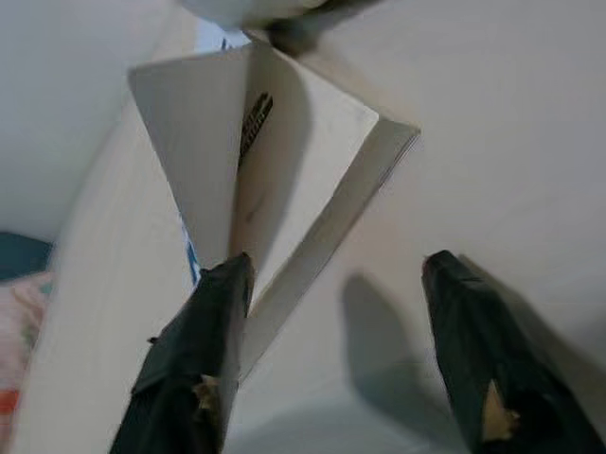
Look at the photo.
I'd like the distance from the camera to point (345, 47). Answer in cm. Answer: 15.8 centimeters
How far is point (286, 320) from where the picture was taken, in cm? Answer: 14.6 centimeters
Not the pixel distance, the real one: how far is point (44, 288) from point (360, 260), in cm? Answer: 103.1 centimeters
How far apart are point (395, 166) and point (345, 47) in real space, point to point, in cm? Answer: 6.6 centimeters
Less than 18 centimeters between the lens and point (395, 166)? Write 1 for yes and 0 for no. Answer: 1
